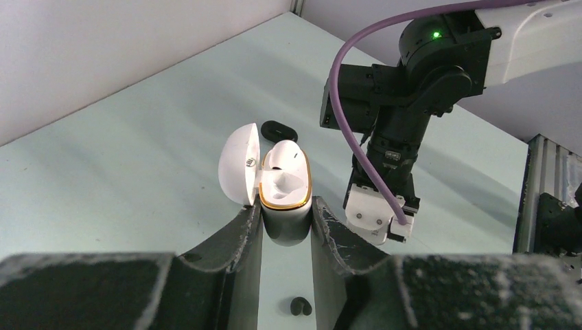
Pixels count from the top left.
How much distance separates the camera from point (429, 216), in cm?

50.0 centimetres

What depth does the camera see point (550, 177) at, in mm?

632 millimetres

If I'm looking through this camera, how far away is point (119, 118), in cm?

48.6 centimetres

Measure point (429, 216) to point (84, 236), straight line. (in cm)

51.0 centimetres

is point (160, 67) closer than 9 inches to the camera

No

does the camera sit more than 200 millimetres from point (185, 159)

Yes

